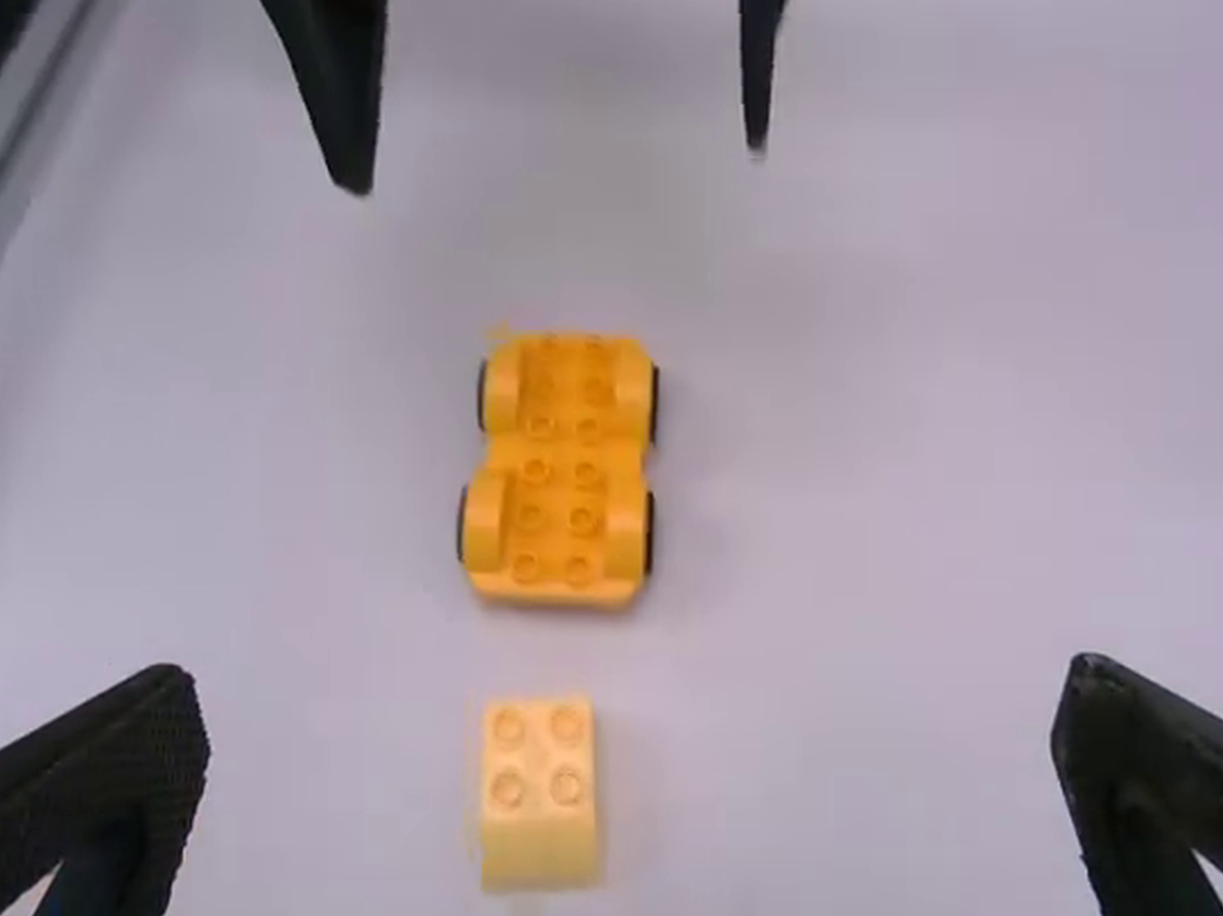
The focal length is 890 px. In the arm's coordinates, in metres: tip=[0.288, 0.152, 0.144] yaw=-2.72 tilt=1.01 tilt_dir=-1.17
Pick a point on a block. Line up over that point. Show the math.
Block: at (539, 742)
Where the gripper would land: (612, 852)
Error right in the picture ≈ -0.020 m
Error up in the picture ≈ 0.026 m
Picture right, in the arm's axes = (cos(yaw), sin(yaw)) = (cos(-2.72), sin(-2.72)) = (-0.912, -0.409)
Picture up, in the arm's axes = (-sin(yaw), cos(yaw)) = (0.409, -0.912)
Move = error right × picture right + error up × picture up = -0.020 × (-0.912, -0.409) + 0.026 × (0.409, -0.912) = (0.029, -0.016) m
New position = tip + move = (0.288, 0.152) + (0.029, -0.016) = (0.317, 0.136) m
Length of the move = √(0.029² + (-0.016)²) = 0.033 m
Lined up before the move (within 0.02 m)? 0.033 ≥ 0.02, so no
